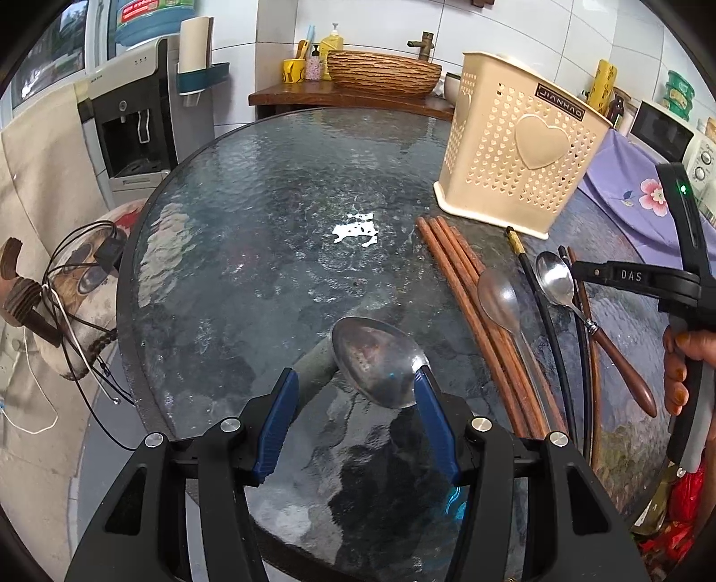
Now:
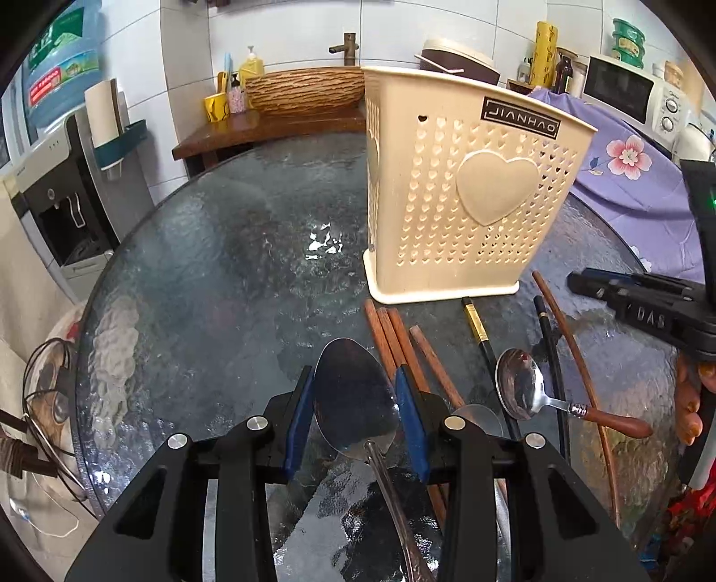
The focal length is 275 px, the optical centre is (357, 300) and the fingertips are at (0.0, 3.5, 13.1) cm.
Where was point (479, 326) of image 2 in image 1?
[518, 243]
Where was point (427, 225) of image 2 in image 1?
[492, 156]
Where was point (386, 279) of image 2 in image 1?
[454, 193]
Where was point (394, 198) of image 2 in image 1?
[475, 130]
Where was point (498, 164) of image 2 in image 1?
[542, 127]
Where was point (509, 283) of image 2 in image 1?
[540, 230]
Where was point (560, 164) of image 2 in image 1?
[583, 140]
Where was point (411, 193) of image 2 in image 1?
[487, 129]
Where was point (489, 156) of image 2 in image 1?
[537, 119]
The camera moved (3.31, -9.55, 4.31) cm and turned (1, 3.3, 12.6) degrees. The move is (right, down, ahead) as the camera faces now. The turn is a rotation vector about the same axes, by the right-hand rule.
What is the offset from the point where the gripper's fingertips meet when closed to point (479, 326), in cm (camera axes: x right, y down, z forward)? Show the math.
In image 1: (518, 243)
Lens distortion: too large to triangulate
Depth by eye ≈ 18.4 cm
Right of the camera ≈ 8.8 cm
Down from the camera ≈ 1.8 cm
Offset = (right, down, depth) - fingertips = (8.8, 1.8, 18.4) - (0.0, 3.5, 13.1) = (8.8, -1.7, 5.3) cm
Between the fingers? no
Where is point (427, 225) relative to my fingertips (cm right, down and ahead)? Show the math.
In image 1: (492, 156)
Lens distortion: too large to triangulate
Depth by eye ≈ 15.4 cm
Right of the camera ≈ 4.1 cm
Down from the camera ≈ -4.4 cm
Offset = (right, down, depth) - fingertips = (4.1, -4.4, 15.4) - (0.0, 3.5, 13.1) = (4.1, -7.9, 2.3) cm
Between the fingers? no
